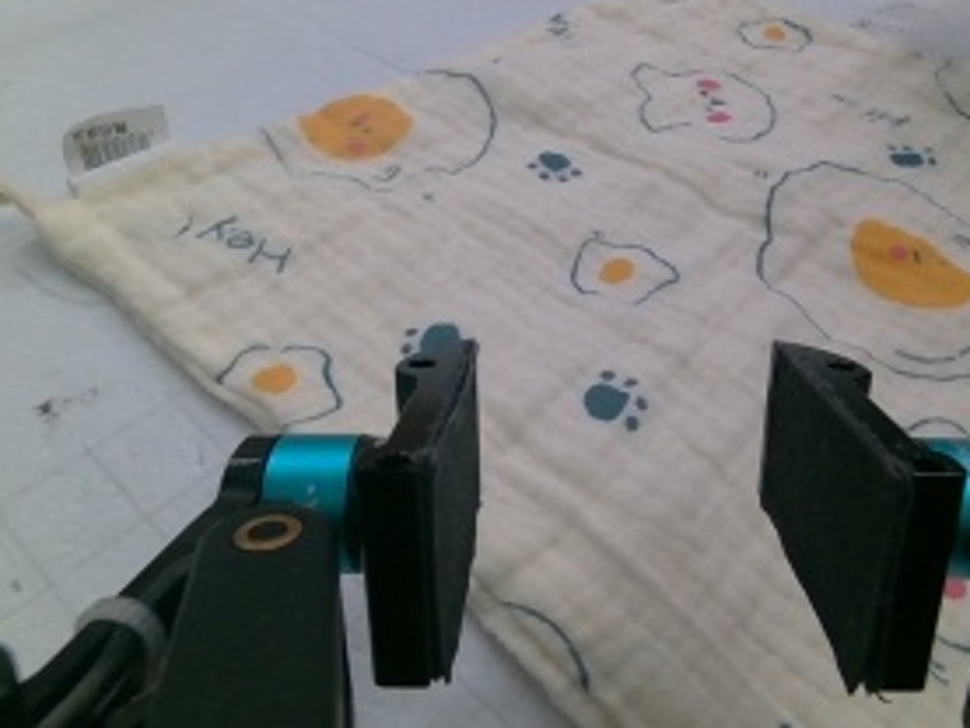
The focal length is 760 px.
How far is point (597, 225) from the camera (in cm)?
22.2
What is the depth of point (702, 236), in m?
0.222
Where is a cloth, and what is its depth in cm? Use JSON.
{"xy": [691, 180], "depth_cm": 24.3}
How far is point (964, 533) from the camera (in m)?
0.074
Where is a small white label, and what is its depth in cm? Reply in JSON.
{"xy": [120, 134], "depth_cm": 24.1}
